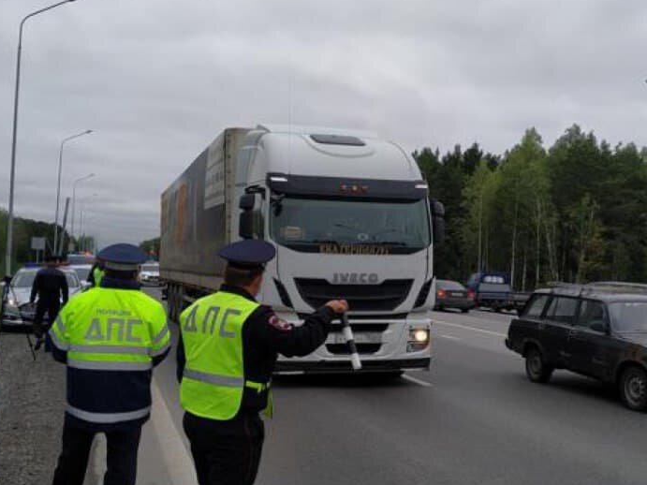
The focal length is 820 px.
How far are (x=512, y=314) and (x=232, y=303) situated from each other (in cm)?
3624

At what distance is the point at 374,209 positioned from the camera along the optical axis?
11553 mm

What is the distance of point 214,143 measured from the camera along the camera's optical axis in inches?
604

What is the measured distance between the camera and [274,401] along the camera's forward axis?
1027cm

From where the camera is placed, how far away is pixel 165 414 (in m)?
9.46

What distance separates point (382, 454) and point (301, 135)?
234 inches

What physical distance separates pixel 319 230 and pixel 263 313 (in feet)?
23.8

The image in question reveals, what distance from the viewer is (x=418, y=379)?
493 inches

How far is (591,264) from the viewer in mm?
58197

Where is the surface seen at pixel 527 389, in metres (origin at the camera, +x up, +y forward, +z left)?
(-2.12, 11.80, -2.95)

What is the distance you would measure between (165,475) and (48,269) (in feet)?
25.3

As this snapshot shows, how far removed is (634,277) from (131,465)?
61839 mm

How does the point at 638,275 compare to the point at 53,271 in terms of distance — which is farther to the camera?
the point at 638,275

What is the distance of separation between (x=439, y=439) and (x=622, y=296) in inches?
181

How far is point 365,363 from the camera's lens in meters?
11.3

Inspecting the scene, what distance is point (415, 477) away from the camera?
6632mm

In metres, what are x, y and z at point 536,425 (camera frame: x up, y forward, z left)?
(-2.01, 8.96, -2.33)

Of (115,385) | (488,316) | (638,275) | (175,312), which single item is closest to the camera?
(115,385)

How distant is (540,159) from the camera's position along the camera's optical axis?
67349 mm

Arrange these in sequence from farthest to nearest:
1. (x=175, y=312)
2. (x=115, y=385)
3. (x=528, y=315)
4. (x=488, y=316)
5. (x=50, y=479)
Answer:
(x=488, y=316) > (x=175, y=312) > (x=528, y=315) > (x=50, y=479) > (x=115, y=385)

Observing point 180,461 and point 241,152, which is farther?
point 241,152

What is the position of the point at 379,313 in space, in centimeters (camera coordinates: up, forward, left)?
(-97, 1127, -77)

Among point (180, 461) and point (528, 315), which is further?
point (528, 315)
